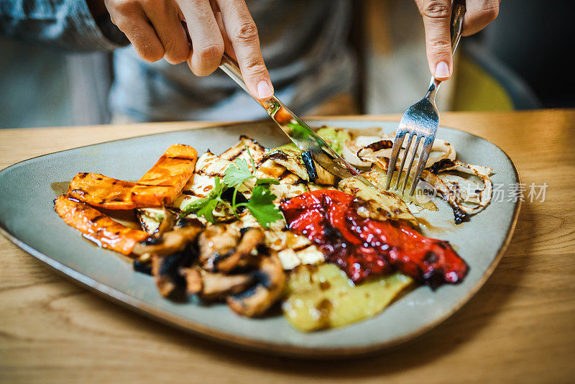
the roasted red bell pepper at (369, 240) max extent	0.101 m
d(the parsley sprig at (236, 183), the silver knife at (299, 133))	0.059 m
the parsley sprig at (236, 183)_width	0.051 m
